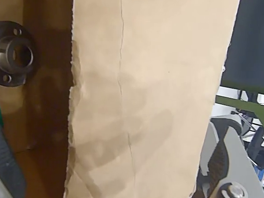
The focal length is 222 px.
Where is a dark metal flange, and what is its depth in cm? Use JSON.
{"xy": [7, 53], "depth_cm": 18.2}
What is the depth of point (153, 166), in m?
0.157
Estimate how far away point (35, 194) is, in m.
0.173
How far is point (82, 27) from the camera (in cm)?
11.3
